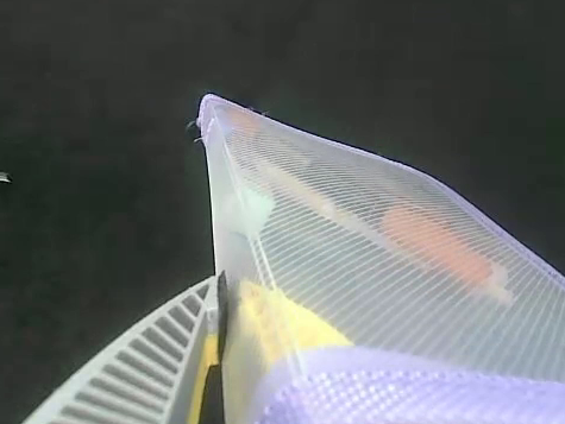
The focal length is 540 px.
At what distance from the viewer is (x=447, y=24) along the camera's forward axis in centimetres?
29.8

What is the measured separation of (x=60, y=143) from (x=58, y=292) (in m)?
0.07

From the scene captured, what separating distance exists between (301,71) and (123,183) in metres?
0.11

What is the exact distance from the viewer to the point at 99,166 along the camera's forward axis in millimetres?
262

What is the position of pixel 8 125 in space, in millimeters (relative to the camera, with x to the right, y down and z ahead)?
(-130, -41, 258)

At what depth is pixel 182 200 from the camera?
0.878 feet

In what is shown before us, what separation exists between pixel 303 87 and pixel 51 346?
0.580ft

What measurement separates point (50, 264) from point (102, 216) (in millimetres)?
32

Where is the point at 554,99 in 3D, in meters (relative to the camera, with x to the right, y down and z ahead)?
(0.155, -0.064, 0.308)

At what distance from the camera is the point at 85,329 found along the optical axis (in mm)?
256

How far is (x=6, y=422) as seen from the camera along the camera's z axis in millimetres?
250

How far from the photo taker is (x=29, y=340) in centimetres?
25.3

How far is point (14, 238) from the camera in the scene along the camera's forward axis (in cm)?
25.5

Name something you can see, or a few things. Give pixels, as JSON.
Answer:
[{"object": "pouch", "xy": [418, 284]}]

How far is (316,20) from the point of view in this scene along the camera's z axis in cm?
28.6
